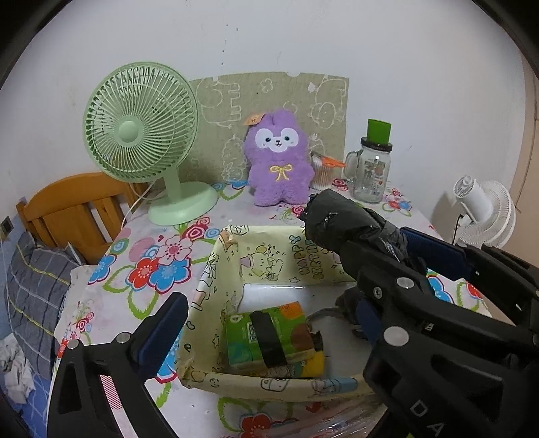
Estimate the purple plush toy seen at 280,162's real width, not how big it looks in the image. Report lengths in millimetres. Answer: About 136 mm.
Which is nearer in depth, the green desk fan seen at 138,135 or the green cap seen at 379,132? Answer: The green desk fan.
Who's farther from the camera here, the green tissue pack seen at 270,337 or the box seen at 270,256? Answer: The box.
What's the depth to the purple plush toy seen at 280,162 (millimetres)? Answer: About 390 mm.
